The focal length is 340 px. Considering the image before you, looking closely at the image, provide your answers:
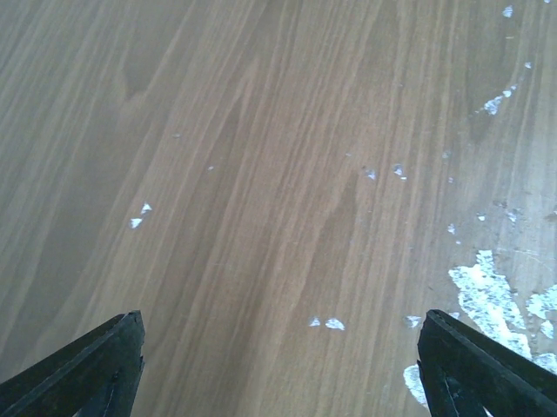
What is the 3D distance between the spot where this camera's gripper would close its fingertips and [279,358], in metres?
0.089

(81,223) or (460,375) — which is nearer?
(460,375)

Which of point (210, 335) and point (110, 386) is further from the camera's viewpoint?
point (210, 335)

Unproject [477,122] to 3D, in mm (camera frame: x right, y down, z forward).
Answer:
(116, -52, 196)

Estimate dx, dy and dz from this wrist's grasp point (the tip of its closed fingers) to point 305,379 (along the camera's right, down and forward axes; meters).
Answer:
(0.013, 0.050, 0.076)

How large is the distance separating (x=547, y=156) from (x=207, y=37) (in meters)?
0.216

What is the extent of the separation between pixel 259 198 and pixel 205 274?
0.170 feet

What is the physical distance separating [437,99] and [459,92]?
0.014 m

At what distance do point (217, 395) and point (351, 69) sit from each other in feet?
0.658

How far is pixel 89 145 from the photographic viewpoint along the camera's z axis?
209 mm

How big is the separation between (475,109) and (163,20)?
0.207 m

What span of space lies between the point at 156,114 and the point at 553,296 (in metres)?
0.243

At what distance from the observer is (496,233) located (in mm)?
181

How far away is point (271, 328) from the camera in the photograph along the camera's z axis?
0.178m

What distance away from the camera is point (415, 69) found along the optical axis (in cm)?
20.7

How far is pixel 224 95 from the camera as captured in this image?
0.211 m

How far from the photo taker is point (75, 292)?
0.189 m

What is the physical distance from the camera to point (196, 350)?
178 millimetres

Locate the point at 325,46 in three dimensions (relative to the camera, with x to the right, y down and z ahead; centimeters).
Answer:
(3.0, -10.5, 21.4)

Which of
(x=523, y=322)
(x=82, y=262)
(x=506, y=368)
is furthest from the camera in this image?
(x=82, y=262)

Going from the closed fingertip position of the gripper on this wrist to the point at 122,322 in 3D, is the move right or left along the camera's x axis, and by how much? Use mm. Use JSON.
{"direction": "left", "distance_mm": 40}

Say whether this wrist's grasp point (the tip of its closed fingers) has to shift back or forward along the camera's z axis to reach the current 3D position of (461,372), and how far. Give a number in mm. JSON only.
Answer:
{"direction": "back", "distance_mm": 22}

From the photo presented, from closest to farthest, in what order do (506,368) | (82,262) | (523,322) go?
(506,368) < (523,322) < (82,262)

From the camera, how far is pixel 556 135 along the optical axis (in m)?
0.192

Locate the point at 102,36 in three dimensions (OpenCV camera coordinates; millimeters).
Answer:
(-118, -118, 227)

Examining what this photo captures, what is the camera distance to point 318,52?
0.701 feet

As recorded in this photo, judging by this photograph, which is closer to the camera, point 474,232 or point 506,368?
point 506,368
